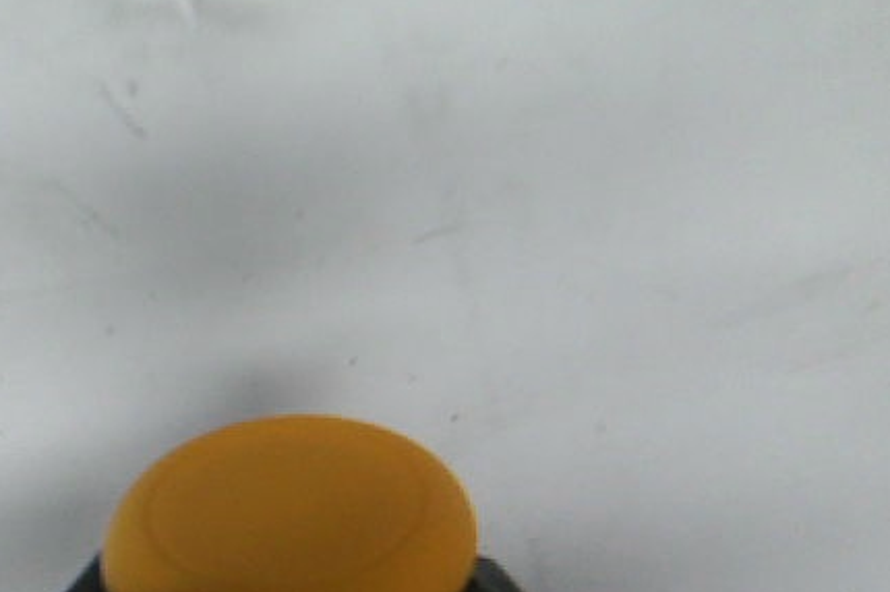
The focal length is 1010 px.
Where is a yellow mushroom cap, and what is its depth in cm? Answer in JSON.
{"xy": [290, 543], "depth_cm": 10.4}
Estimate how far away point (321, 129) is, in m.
0.182
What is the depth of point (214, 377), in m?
0.186
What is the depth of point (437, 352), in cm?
19.0
